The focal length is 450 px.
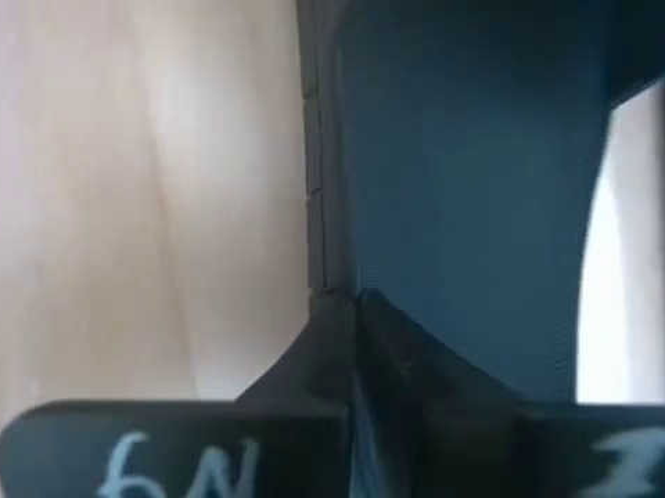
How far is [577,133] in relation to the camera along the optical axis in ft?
0.558

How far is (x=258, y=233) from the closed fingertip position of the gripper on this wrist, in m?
0.043

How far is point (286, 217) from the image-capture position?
0.137 metres

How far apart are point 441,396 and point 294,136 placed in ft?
0.308

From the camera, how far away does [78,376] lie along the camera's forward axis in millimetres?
119

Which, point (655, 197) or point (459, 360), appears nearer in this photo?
point (459, 360)

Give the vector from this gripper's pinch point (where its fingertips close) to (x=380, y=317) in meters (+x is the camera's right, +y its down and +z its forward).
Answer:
(0.004, -0.004, -0.017)

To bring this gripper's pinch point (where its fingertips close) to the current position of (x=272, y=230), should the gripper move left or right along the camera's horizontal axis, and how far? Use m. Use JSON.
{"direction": "left", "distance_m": 0.024}

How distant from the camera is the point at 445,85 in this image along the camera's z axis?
149 millimetres

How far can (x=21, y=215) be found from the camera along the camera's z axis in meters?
0.110

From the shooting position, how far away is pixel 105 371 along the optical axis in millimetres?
122

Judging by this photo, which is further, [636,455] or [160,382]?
[160,382]

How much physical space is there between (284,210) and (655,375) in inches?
6.92

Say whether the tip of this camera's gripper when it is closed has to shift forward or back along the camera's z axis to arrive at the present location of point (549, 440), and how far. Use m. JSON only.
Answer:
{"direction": "back", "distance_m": 0.072}

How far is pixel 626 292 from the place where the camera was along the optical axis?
0.187 metres

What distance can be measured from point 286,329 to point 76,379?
0.060 metres

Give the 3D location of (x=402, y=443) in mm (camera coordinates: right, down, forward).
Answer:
(11, 31, 71)

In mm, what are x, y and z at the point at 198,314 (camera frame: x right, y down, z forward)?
(-39, 19, 130)

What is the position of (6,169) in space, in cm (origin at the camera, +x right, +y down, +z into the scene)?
(-8.2, -2.0, 10.8)

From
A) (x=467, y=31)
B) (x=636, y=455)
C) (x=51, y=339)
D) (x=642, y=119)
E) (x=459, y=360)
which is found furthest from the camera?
(x=642, y=119)

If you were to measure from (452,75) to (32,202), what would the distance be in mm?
131

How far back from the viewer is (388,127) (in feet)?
0.468

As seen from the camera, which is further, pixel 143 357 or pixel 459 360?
pixel 143 357

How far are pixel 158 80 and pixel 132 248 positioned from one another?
0.046 metres

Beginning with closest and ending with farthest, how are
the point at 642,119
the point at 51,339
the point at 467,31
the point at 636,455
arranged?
the point at 636,455
the point at 51,339
the point at 467,31
the point at 642,119

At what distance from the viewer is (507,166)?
0.526 feet

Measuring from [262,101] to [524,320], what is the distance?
12.0cm
